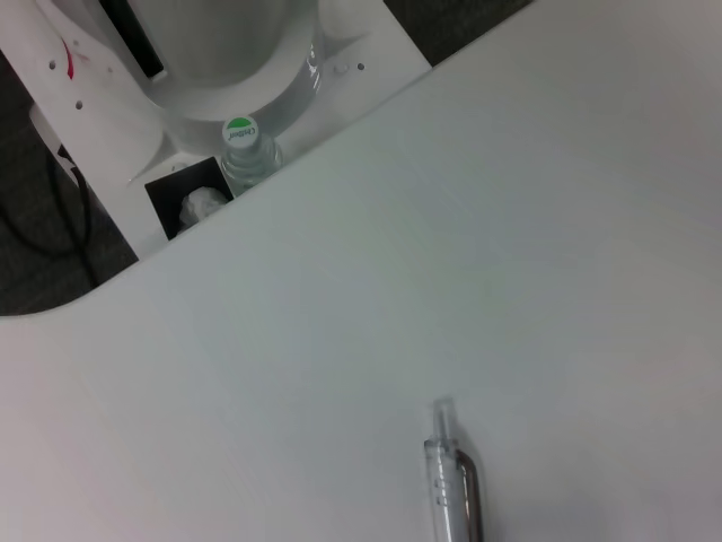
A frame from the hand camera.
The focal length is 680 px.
What is the distance between the camera and point 209,23 in centimetres? A rough figure will do.
57
Give me the direct distance from point 108,497 to point 558,316. [centimetres] A rough figure will do.
16
what is distance of point 218,57 to the camera
[centimetres] A rough figure will do.
61
